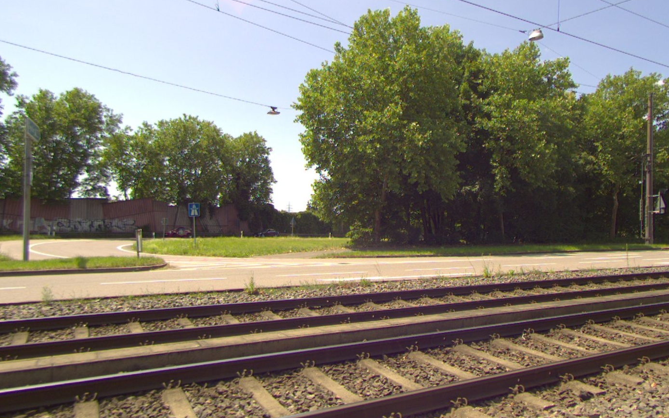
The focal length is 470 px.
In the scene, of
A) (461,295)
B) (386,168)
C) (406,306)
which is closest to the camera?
(406,306)

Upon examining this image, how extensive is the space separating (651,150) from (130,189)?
213ft

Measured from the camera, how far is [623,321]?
711cm

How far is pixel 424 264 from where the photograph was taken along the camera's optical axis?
16.4 m

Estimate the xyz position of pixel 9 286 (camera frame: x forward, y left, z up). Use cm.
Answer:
(1018, 690, -160)

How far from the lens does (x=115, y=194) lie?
221 ft

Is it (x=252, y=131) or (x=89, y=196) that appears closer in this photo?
(x=89, y=196)

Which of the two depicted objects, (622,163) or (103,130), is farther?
(103,130)

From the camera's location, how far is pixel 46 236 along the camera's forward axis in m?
42.4

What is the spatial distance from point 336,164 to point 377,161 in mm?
5953

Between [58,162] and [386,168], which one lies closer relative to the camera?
[386,168]

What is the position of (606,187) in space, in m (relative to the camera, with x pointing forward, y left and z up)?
(48.80, -28.32, 2.15)

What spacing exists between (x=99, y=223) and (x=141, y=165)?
872 cm

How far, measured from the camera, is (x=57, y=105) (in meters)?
55.2

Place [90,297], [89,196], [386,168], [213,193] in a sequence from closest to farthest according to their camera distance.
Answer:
[90,297], [386,168], [89,196], [213,193]

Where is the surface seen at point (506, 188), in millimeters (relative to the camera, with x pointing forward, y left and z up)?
(38462, -14017, 1567)

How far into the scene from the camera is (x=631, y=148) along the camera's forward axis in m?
45.7

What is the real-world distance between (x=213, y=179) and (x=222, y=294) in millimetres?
63901

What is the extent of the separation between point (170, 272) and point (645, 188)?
38.0m

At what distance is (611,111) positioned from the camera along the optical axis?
132 ft

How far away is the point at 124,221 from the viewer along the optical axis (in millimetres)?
61472

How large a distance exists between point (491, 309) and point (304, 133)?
2541cm

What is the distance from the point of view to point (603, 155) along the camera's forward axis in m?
39.3
